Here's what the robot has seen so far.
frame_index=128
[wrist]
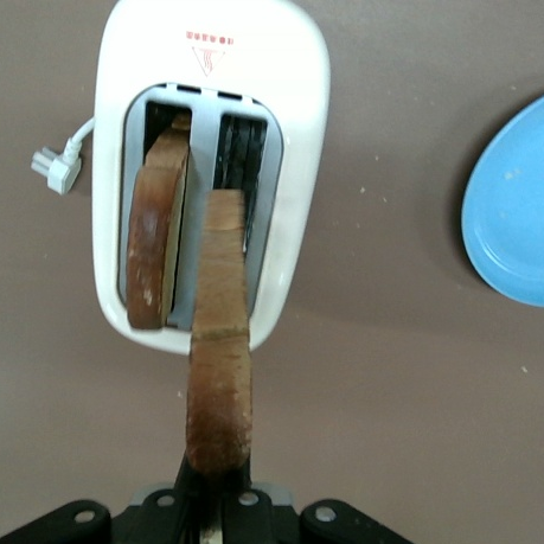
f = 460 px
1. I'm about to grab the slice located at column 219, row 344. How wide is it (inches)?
0.7
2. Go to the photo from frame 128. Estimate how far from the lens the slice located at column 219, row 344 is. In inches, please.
5.2
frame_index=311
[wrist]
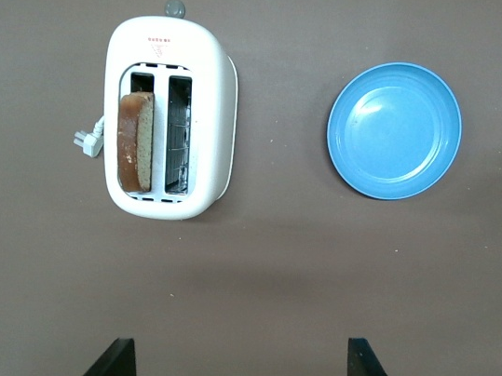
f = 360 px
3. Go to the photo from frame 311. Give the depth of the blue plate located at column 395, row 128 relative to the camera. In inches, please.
21.4
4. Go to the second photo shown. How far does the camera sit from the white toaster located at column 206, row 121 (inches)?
15.5
